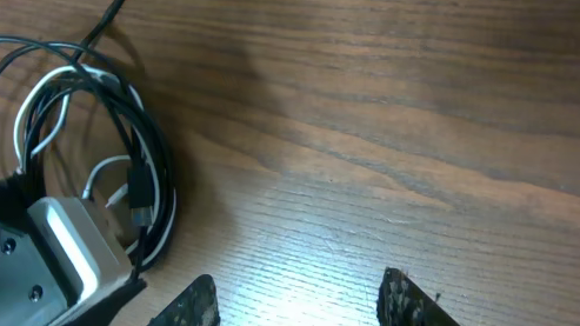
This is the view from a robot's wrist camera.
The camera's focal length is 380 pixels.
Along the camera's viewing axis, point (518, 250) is 0.196 m out.
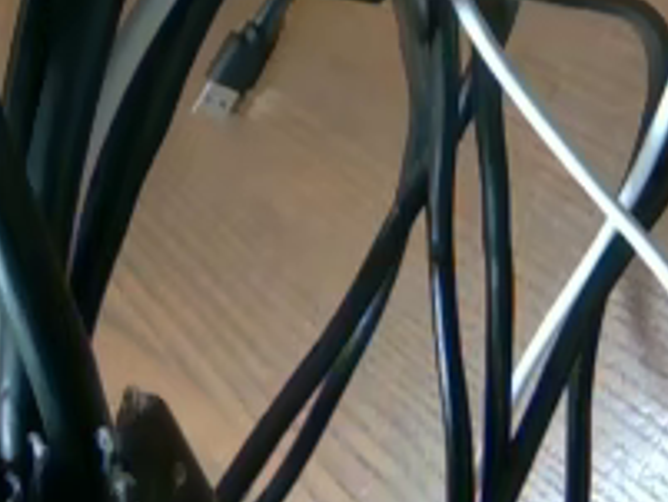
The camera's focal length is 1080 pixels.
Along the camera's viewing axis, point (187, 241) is 0.383 m out.
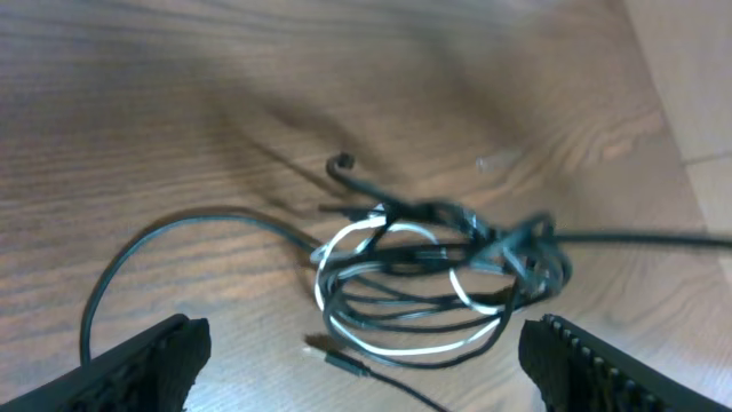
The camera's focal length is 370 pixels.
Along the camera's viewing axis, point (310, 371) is 0.271 m out.
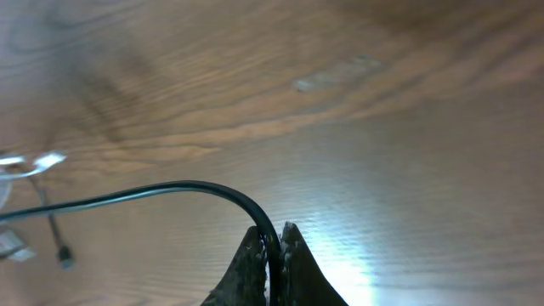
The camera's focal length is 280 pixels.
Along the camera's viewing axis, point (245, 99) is 0.298 m out.
